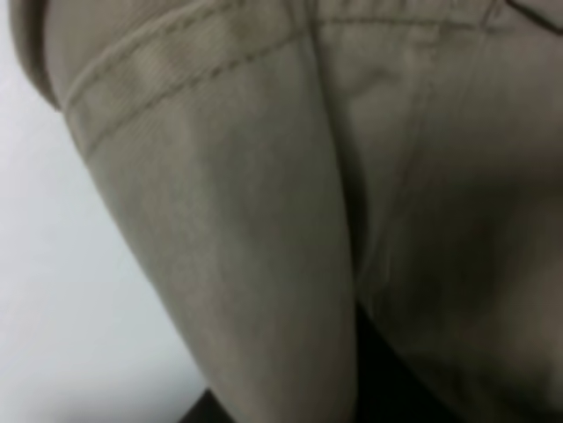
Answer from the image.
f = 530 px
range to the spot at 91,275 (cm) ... 11.9
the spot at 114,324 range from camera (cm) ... 12.1
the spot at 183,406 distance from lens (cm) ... 12.6
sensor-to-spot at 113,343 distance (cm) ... 12.2
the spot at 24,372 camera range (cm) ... 11.9
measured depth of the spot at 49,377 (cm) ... 12.0
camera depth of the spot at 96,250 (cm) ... 11.9
